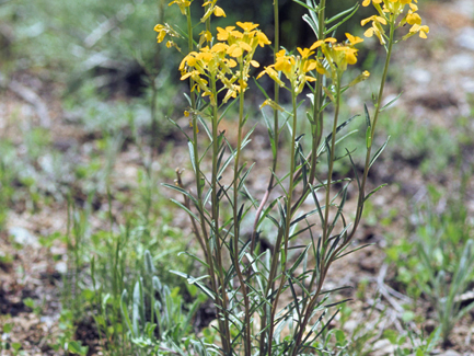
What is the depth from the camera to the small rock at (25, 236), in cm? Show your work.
Edges: (8, 231), (38, 241)
Physical size parallel to the image plane: about 12.5 cm
Size in pixels = sqrt((38 - 8)^2 + (241 - 231)^2) = 32 px
Focal length: about 610 px
Depth = focal length * physical size / size in pixels = 610 * 12.5 / 32 = 238.3 cm
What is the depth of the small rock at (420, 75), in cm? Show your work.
Edges: (407, 74), (430, 74)
Physical size parallel to the image plane: about 14.3 cm
Size in pixels = 430 - 407 = 23 px
Depth = focal length * physical size / size in pixels = 610 * 14.3 / 23 = 379.3 cm
